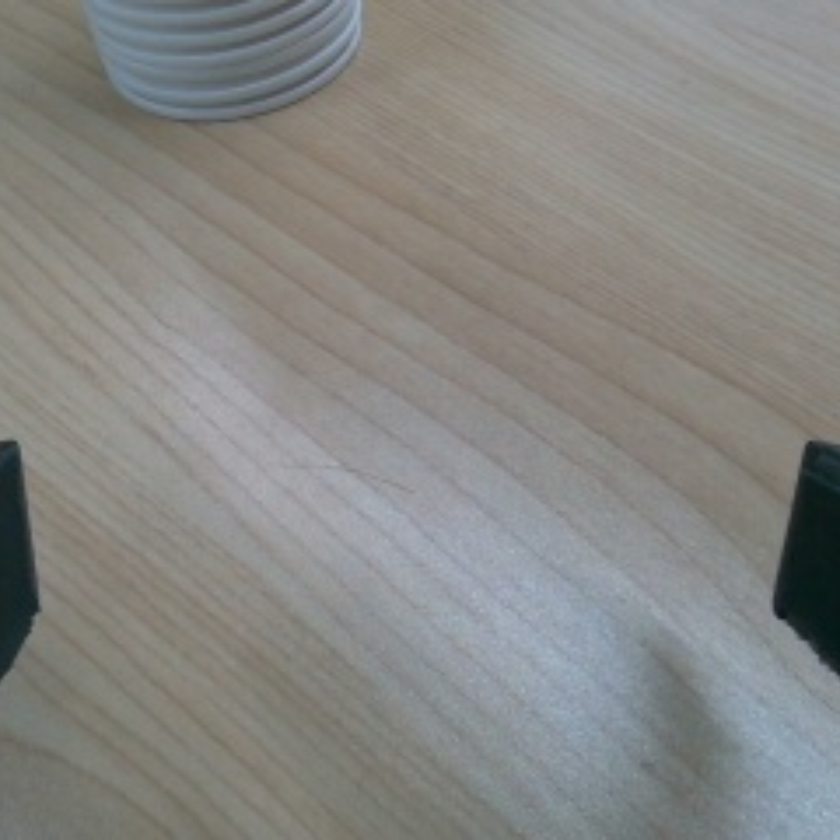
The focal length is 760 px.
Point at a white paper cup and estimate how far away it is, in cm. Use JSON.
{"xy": [208, 61], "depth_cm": 18.1}
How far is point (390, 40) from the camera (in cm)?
20.7
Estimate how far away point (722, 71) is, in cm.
18.6
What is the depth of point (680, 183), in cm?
16.8
